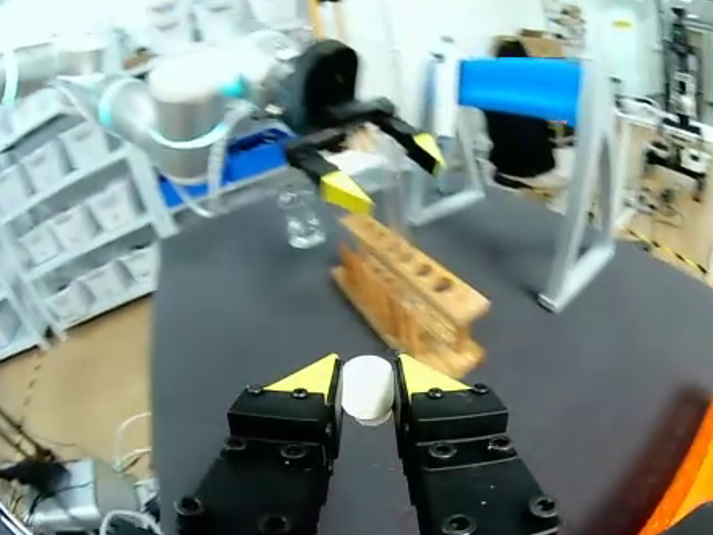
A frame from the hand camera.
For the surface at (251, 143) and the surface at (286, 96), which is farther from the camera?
The surface at (251, 143)
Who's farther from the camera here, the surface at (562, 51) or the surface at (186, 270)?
The surface at (562, 51)
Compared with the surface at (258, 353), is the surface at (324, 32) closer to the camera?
Nope
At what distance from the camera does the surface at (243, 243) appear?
641 mm
